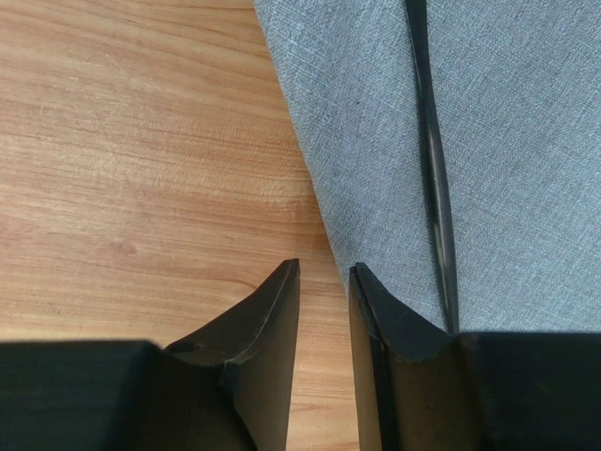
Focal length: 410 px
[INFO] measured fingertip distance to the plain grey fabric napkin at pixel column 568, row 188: 11.3 centimetres
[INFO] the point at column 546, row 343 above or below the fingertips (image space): below
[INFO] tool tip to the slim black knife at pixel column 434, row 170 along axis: 3.5 centimetres
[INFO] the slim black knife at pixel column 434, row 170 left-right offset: 4.4 centimetres right
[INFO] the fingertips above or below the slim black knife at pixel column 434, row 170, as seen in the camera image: below
